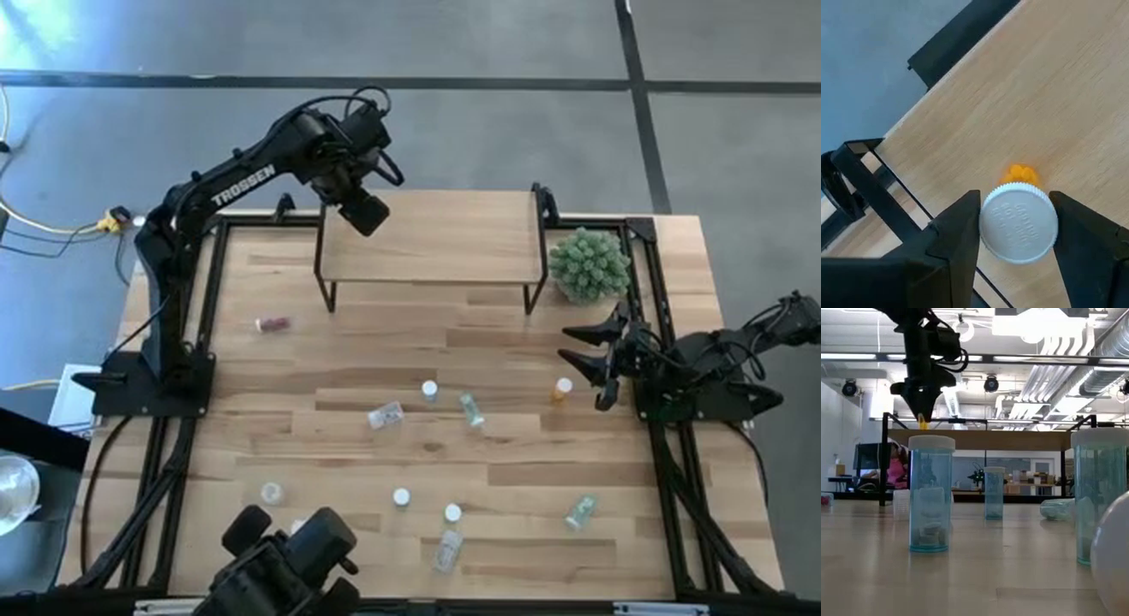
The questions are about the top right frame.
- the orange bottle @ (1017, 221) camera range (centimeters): 9
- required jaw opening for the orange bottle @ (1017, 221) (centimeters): 3
